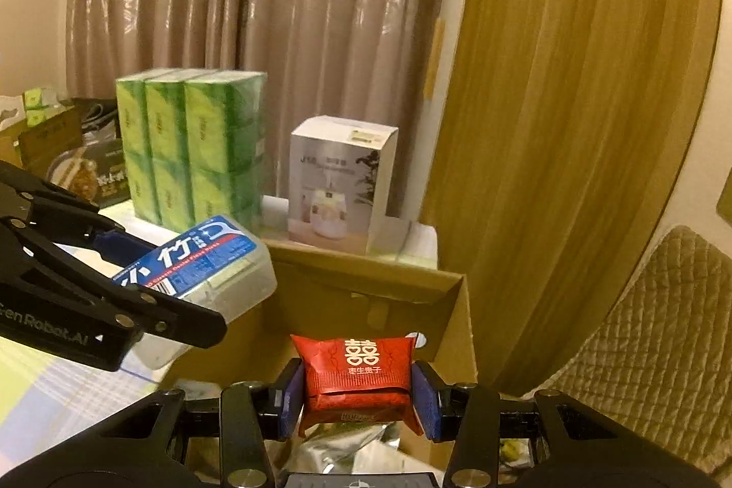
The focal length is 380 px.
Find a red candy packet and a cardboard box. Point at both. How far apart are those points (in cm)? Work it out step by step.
Red candy packet: pixel (355, 379), depth ≈ 13.1 cm
Cardboard box: pixel (340, 164), depth ≈ 51.6 cm
Gap across the image ≈ 19.4 cm
Depth gap = 51.6 − 13.1 = 38.5 cm
Distance = √(gap across the image² + depth gap²) = √(19.4² + 38.5²) = 43.1 cm
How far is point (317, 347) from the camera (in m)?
0.140
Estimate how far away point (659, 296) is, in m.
0.517
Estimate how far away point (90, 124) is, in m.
1.214
